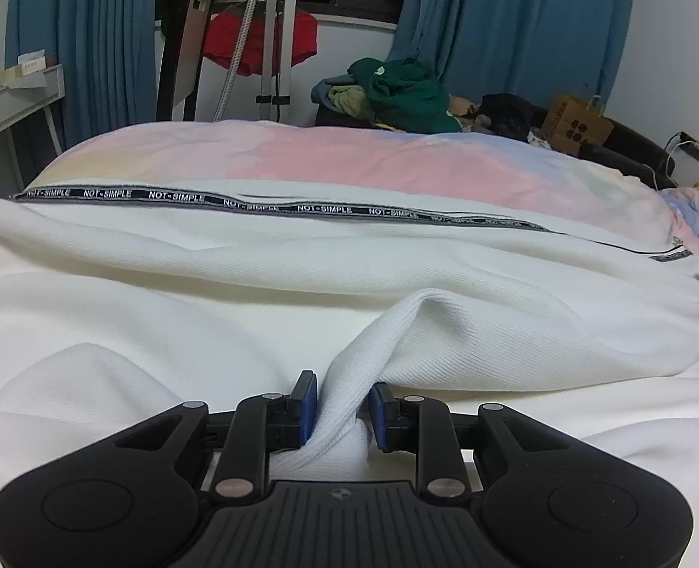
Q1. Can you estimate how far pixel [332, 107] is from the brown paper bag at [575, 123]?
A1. About 118 centimetres

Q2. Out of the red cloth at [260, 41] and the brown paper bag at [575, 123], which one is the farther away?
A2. The brown paper bag

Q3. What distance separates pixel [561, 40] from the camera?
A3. About 133 centimetres

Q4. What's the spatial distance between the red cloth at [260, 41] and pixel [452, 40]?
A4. About 90 centimetres

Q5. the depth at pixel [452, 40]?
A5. About 135 centimetres

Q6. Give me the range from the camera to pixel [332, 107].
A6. About 133 centimetres

